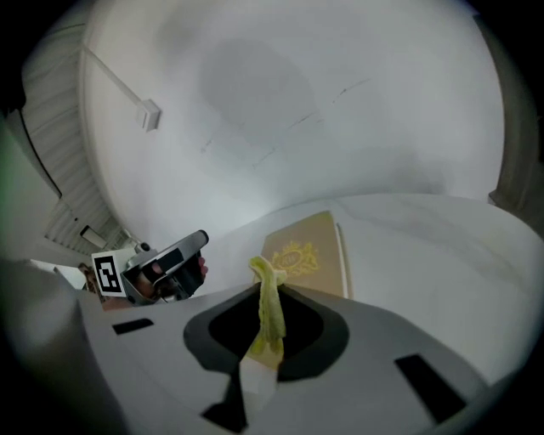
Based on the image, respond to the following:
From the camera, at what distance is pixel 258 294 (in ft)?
0.29

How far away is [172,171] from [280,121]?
48.4 cm

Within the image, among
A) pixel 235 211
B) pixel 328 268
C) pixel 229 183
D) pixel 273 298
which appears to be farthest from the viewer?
pixel 235 211

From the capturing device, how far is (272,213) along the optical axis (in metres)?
0.46

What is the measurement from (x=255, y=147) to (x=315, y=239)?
0.935 feet

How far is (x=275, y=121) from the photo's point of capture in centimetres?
26.4

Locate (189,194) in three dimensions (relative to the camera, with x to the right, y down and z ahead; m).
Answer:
(-0.379, -0.110, 0.527)

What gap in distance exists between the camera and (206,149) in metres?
0.35

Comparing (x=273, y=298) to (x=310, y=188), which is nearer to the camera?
(x=273, y=298)

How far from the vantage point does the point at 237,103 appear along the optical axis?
0.25 meters

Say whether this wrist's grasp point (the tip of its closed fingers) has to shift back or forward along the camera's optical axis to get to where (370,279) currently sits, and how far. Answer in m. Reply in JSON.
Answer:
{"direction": "forward", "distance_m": 0.026}

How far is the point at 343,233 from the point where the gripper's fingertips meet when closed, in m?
0.17

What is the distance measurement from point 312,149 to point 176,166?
504mm

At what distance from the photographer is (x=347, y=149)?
10.32 inches

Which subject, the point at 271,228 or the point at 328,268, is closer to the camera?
the point at 328,268

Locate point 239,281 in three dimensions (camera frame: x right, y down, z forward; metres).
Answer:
(-0.088, 0.171, 0.325)

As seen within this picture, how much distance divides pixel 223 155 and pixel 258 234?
27.8 centimetres

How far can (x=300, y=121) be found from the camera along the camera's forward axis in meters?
0.25

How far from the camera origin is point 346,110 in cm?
20.4

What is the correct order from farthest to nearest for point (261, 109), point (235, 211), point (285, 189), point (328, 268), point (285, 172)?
point (235, 211) > point (285, 189) > point (285, 172) > point (261, 109) > point (328, 268)

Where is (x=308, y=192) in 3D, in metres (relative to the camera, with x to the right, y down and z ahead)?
(0.113, -0.080, 0.375)

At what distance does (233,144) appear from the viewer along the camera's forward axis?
0.33m

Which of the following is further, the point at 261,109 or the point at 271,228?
the point at 271,228

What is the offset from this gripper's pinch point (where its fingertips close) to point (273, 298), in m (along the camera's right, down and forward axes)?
(0.008, 0.007, -0.019)

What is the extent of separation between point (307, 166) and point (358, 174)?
14.0cm

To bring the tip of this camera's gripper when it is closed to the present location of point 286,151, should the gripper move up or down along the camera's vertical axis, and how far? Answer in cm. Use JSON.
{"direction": "up", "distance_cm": 22.8}

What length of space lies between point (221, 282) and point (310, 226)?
0.36m
